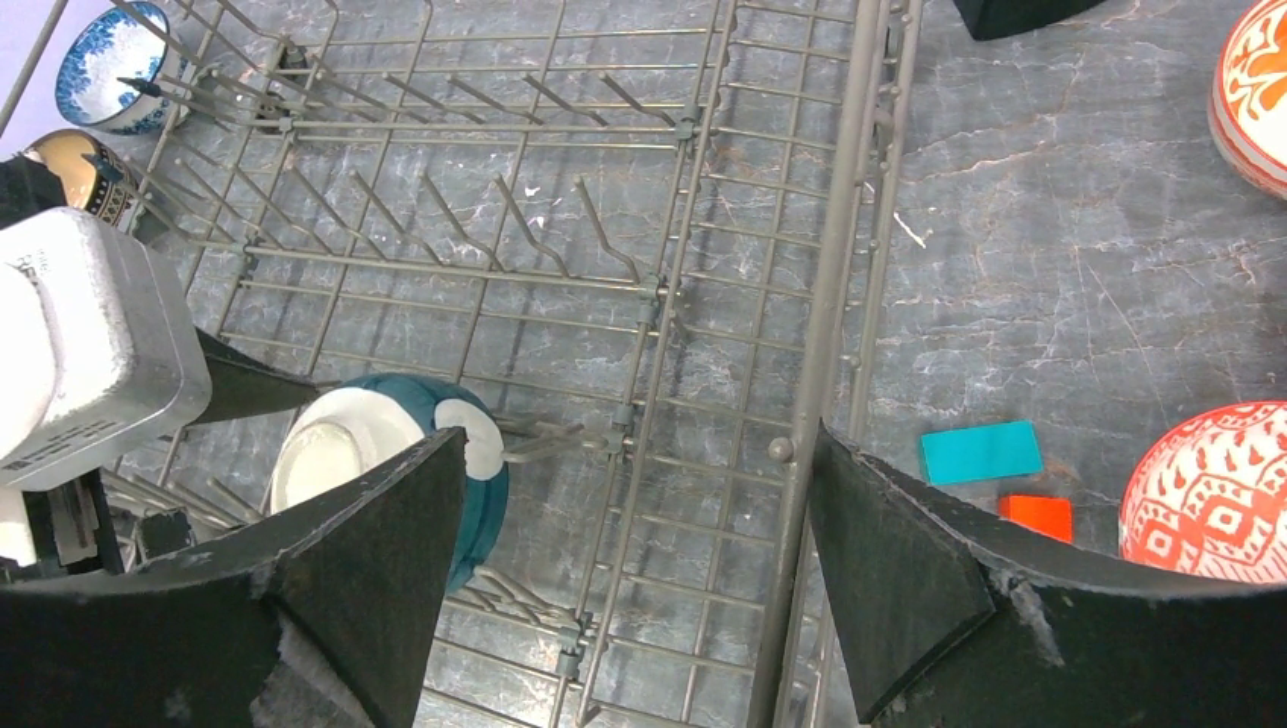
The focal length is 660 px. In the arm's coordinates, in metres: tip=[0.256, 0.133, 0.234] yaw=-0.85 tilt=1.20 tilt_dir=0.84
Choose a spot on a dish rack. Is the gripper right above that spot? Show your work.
Dish rack: at (538, 200)
Where the gripper would land: (754, 513)
Offset right in the picture ≈ -0.135 m
Offset up in the picture ≈ 0.212 m
Picture right, in the arm's axes = (cos(yaw), sin(yaw)) = (cos(-0.85), sin(-0.85)) = (0.660, -0.751)
Picture up, in the arm's axes = (-sin(yaw), cos(yaw)) = (0.751, 0.660)
Move = offset right × picture right + offset up × picture up = -0.135 × (0.660, -0.751) + 0.212 × (0.751, 0.660) = (0.070, 0.241) m
Target = tip + move = (0.256, 0.133) + (0.070, 0.241) = (0.326, 0.374) m
Distance to move = √(0.070² + 0.241²) = 0.251 m
Lined up (within 0.02 m)? 0.251 ≥ 0.02, so no
